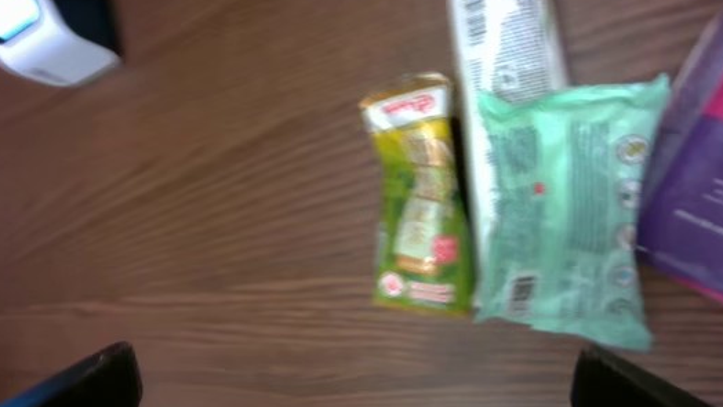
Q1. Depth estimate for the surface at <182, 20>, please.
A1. 36.3cm

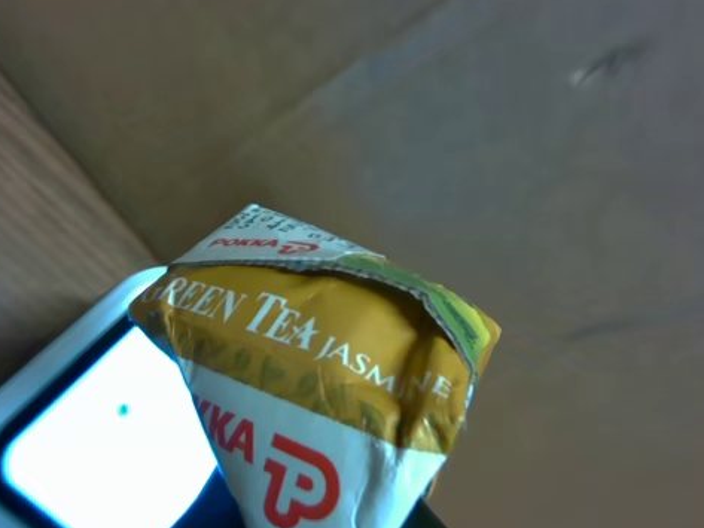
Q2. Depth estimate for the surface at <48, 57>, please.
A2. 22.9cm

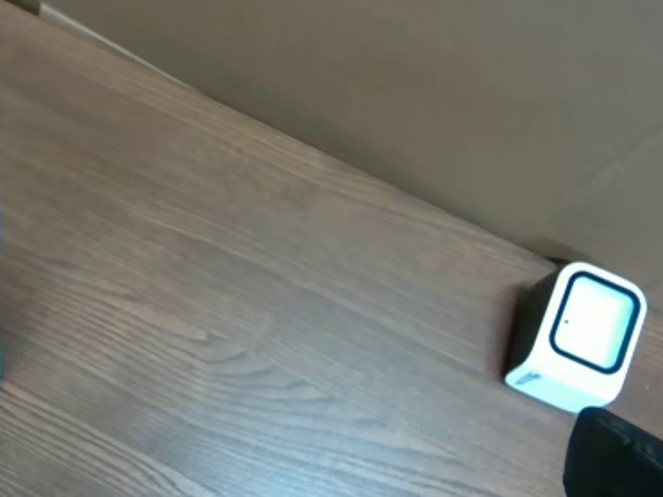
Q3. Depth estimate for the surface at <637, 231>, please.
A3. 62.3cm

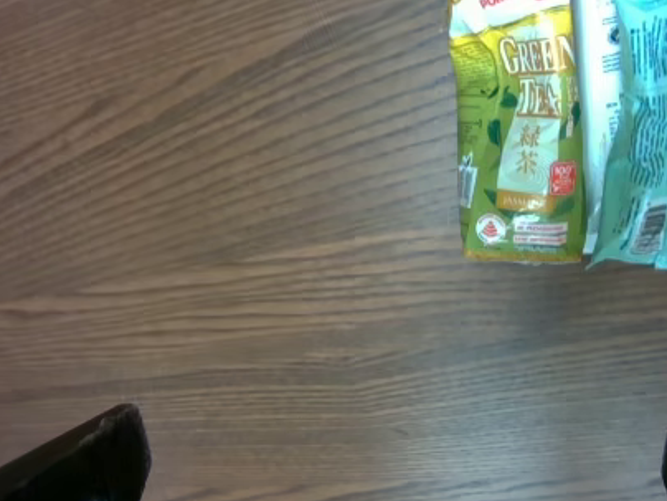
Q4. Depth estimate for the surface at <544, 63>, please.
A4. 20.4cm

